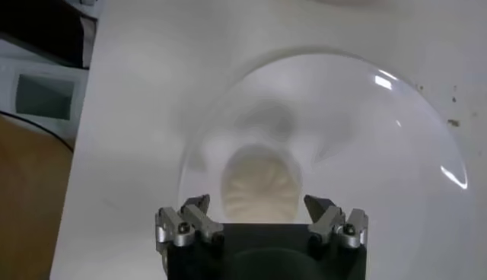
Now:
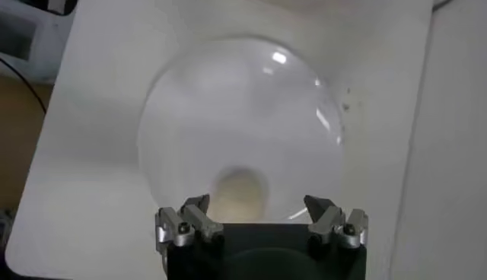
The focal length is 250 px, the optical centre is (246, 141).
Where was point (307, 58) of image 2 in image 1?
[386, 64]
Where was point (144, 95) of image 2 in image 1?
[181, 147]
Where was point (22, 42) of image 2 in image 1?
[65, 102]
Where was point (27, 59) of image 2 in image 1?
[68, 118]
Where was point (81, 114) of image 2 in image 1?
[107, 184]
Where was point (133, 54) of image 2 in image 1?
[161, 98]
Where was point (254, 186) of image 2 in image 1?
hidden
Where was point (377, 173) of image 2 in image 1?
out of view
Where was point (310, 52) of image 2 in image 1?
[388, 54]
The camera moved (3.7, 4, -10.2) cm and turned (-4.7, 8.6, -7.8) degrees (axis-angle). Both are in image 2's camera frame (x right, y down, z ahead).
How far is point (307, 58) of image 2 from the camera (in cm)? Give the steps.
In image 1: (386, 64)
Lens distortion: small
Corrected for the turn = (386, 64) rotated by (4.7, -8.6, 7.8) degrees = (353, 64)
Parallax in x = 353 − 307 = 46 px
Pixels from centre = 353 − 246 = 107 px
Depth = (focal length × move right − pixels from centre × move ahead) ÷ parallax = (250 × 3.7 − 107 × (-10.2)) ÷ 46 = (925 − (-1091.4)) ÷ 46 = 2016.4 ÷ 46 = 43.8 cm
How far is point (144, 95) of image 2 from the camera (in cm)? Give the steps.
In image 1: (181, 147)
Lens distortion: small
Corrected for the turn = (181, 147) rotated by (4.7, -8.6, 7.8) degrees = (140, 114)
Parallax in y = 114 − 95 = 19 px
Pixels from centre = 114 − 141 = -27 px
Depth = (focal length × move down − pixels from centre × move ahead) ÷ parallax = (250 × 4 − (-27) × (-10.2)) ÷ 19 = (1000 − 275.4) ÷ 19 = 724.6 ÷ 19 = 38.1 cm
